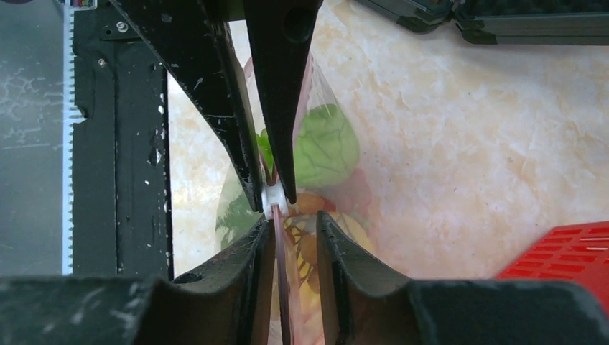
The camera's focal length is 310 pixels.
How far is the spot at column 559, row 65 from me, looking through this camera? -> 0.416 m
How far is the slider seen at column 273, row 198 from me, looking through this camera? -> 0.124 m
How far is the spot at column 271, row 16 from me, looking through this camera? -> 0.073 m
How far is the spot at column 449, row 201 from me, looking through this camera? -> 0.392 m
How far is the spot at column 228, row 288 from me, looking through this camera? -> 0.064 m
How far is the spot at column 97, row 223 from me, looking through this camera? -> 0.379 m
